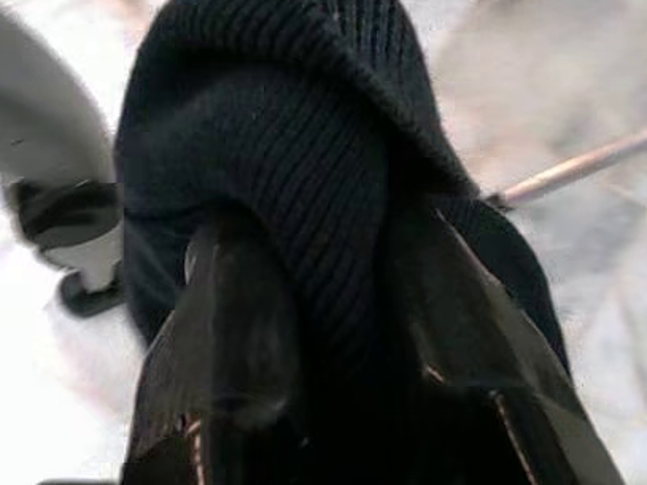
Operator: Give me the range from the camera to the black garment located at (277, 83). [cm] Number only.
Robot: 7.1
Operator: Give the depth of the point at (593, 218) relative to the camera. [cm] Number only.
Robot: 88.3
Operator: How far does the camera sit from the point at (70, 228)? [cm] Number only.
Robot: 44.0
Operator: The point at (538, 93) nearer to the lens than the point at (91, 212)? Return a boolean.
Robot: False
